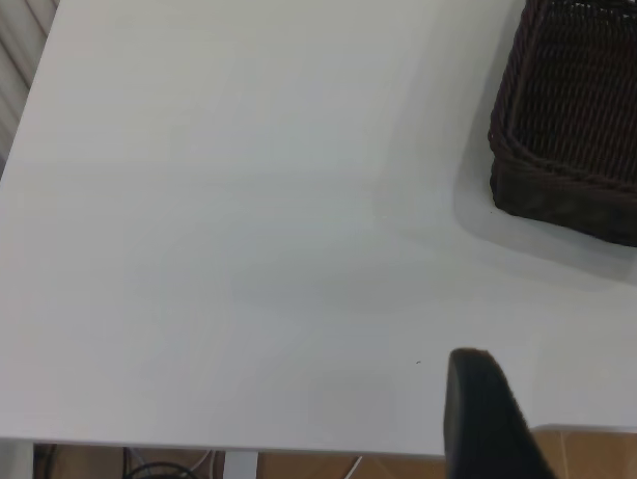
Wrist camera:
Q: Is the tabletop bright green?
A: No, the tabletop is white.
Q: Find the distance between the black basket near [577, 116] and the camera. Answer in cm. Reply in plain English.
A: Roughly 56.3 centimeters.
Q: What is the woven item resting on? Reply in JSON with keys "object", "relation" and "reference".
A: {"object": "dark woven basket", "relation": "on", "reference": "white table"}
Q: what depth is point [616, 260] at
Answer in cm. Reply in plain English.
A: Approximately 51.8 centimeters.
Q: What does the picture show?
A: A mostly empty white table seen from above, with a dark woven basket at the upper right, a dark gripper finger at the bottom, and cables on the floor below.
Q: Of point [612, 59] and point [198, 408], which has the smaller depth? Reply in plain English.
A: Point [198, 408] sits closer.
